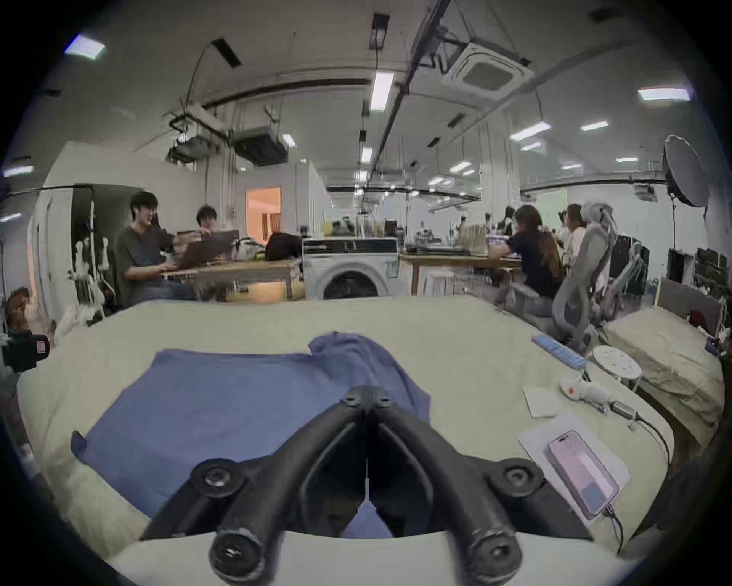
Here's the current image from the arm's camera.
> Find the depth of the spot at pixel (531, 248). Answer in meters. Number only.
1.07
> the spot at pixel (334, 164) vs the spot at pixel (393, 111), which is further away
spot at pixel (334, 164)
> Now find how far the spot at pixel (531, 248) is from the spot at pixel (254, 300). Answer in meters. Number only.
1.92
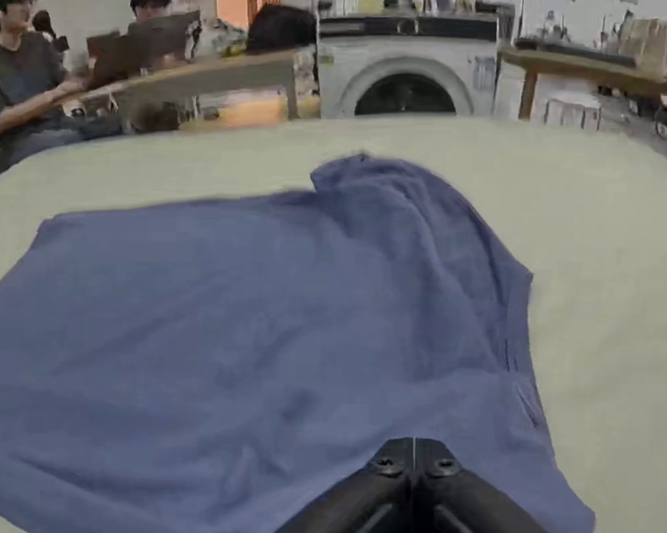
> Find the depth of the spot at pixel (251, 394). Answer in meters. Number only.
0.27
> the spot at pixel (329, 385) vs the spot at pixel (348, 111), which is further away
spot at pixel (348, 111)
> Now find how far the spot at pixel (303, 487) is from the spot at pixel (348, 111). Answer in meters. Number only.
1.24
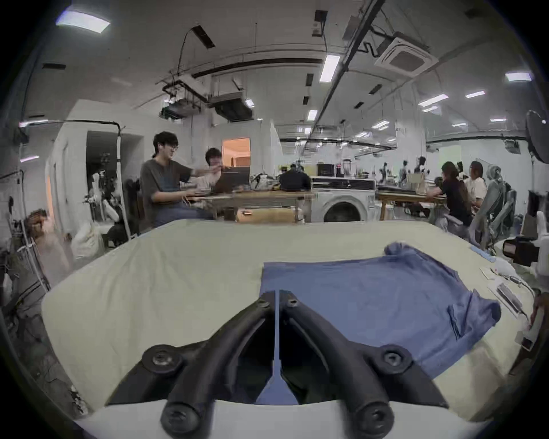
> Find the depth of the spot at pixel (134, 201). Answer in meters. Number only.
3.11
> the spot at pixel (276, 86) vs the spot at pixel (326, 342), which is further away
spot at pixel (276, 86)
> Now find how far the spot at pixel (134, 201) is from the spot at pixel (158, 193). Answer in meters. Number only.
3.24
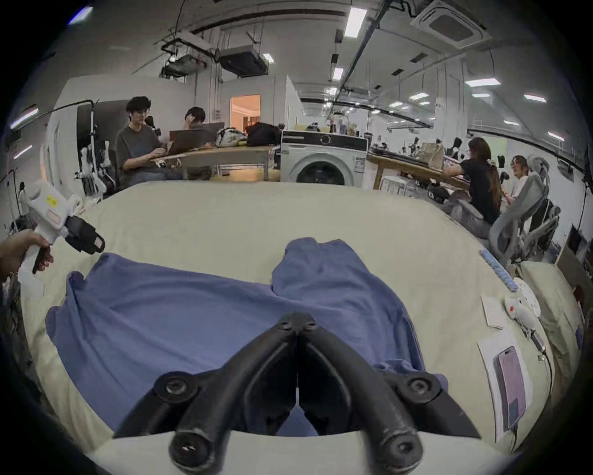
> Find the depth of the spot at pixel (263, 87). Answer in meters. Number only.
4.29
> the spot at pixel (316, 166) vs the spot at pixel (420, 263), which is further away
spot at pixel (316, 166)
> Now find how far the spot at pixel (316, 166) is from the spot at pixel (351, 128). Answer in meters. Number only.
0.40
